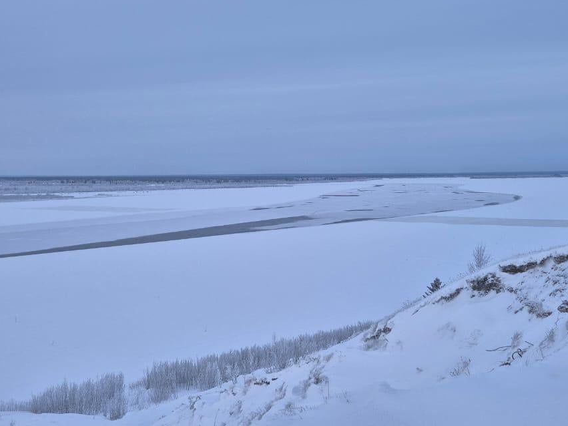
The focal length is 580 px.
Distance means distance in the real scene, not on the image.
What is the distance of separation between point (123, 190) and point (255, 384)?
69.7m

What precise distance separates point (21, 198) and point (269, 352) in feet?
167

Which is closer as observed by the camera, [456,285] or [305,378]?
[305,378]

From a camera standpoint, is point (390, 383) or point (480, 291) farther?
point (480, 291)

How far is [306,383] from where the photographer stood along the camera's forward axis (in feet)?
18.1

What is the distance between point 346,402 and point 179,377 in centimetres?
429

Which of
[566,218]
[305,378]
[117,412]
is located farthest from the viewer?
[566,218]

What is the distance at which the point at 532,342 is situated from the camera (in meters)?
5.35

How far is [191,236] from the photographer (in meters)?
24.9

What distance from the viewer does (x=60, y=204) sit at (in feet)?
149

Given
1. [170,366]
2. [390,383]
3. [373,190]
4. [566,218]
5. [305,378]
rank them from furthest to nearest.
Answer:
[373,190] → [566,218] → [170,366] → [305,378] → [390,383]

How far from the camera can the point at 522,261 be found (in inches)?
283

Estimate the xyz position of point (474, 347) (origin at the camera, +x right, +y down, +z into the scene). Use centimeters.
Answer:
(200, 141, 595)

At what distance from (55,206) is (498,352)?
42130 millimetres

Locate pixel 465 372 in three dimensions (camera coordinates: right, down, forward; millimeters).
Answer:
(1661, 1457, 5180)

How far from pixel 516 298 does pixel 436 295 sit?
44.5 inches

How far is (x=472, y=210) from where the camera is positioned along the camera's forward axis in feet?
120

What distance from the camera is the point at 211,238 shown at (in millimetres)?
23848

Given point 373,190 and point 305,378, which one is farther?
point 373,190

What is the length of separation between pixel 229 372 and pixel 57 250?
1496 centimetres

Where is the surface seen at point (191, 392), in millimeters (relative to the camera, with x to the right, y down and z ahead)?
(-1208, 2341, 7574)

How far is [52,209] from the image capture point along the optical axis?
133 ft

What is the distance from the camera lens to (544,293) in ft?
20.8
